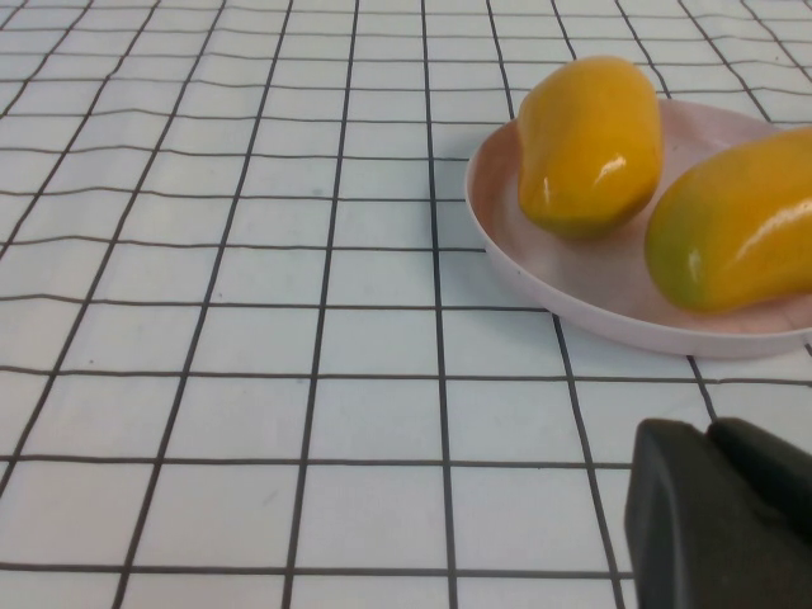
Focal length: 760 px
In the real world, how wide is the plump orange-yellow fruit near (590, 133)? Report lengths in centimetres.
roughly 5.7 cm
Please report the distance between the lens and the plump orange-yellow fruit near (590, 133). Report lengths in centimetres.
roughly 30.6 cm
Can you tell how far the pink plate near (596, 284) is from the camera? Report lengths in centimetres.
roughly 31.7 cm
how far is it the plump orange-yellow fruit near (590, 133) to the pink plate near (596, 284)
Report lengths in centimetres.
roughly 6.1 cm
